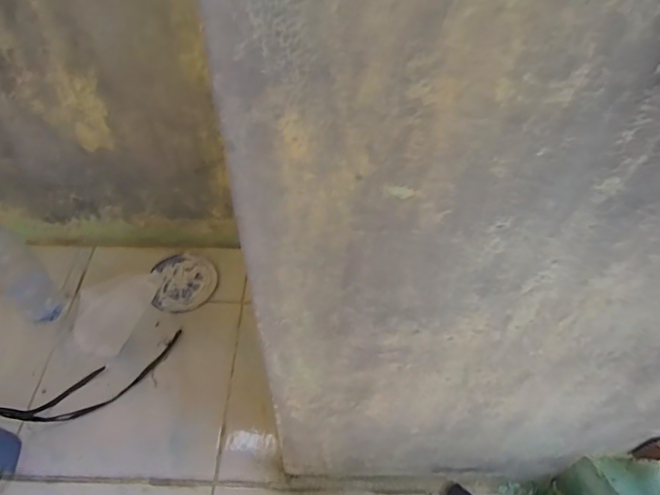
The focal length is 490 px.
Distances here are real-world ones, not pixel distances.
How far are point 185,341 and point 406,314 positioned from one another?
0.563m

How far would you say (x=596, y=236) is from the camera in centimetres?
28.4

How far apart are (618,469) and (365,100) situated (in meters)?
0.625

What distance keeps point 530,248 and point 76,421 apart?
72.5 cm

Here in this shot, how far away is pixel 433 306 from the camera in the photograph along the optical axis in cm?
34.1

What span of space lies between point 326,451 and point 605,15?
1.815 ft

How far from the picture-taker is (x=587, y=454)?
0.612 m

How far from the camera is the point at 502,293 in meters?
0.332

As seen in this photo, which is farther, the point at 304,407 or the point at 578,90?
the point at 304,407

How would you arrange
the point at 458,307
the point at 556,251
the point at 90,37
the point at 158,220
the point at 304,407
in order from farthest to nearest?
the point at 158,220 → the point at 90,37 → the point at 304,407 → the point at 458,307 → the point at 556,251

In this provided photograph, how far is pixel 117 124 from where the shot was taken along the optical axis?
0.730 meters

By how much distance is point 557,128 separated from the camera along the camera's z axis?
225mm

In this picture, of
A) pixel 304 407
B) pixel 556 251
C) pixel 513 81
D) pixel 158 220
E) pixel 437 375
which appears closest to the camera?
pixel 513 81

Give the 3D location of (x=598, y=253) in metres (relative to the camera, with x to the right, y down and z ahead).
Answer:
(0.163, 0.004, 0.296)

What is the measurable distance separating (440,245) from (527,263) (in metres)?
0.060

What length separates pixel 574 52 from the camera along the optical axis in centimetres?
19.7

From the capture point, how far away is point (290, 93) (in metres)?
0.209

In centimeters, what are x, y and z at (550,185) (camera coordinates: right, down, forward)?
(11.4, -3.2, 25.3)

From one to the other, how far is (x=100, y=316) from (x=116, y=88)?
34.6 centimetres

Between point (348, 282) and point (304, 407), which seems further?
point (304, 407)

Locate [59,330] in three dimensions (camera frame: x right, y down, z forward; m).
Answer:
(-0.469, 0.144, 0.836)

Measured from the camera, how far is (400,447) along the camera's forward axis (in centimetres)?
59.4

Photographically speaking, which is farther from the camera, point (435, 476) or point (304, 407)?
point (435, 476)
